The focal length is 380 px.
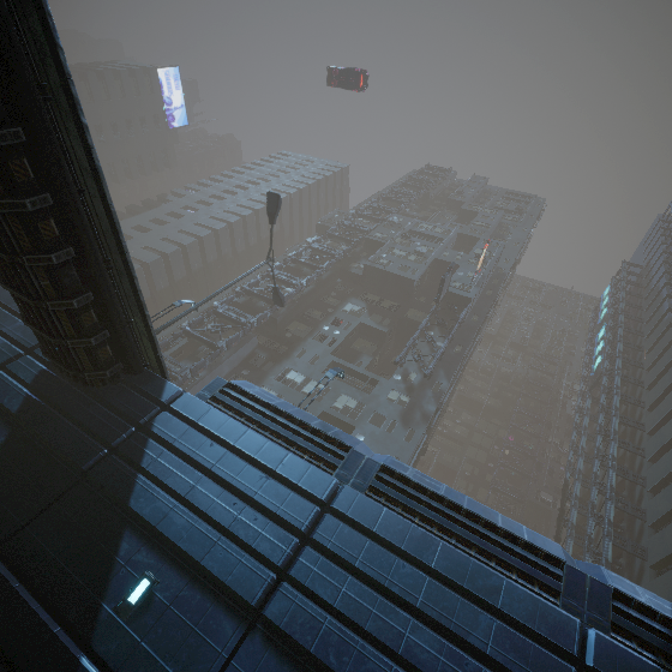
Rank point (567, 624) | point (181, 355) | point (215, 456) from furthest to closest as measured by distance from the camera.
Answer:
point (181, 355) → point (215, 456) → point (567, 624)

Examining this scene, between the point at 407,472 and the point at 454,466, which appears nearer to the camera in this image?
the point at 407,472

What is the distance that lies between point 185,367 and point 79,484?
20.1 metres

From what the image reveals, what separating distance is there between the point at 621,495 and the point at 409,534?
102ft

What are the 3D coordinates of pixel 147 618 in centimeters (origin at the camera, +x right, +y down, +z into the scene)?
(-400, 598, 772)

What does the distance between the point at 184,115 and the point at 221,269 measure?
40628 mm

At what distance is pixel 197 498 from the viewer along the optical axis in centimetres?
960

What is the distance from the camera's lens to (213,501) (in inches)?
377

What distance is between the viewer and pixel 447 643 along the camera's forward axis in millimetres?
7646

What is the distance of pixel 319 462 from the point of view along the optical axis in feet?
37.5

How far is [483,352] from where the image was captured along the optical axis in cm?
7594

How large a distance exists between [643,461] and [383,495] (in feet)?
100

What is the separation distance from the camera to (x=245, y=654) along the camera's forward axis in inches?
291

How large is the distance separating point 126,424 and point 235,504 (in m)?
4.44

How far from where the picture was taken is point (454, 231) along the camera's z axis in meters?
50.1

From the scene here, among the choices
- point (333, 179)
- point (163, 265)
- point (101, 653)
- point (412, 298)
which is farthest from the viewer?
point (333, 179)

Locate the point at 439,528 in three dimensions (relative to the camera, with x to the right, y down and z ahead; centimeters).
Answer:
(277, 517, 1019)

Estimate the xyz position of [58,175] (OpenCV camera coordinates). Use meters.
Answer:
(-6.37, -3.66, 8.69)

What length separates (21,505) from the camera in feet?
30.6

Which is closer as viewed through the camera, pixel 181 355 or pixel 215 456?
pixel 215 456

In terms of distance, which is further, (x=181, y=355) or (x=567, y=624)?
(x=181, y=355)

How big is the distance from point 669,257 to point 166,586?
6126 centimetres

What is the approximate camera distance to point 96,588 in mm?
8065
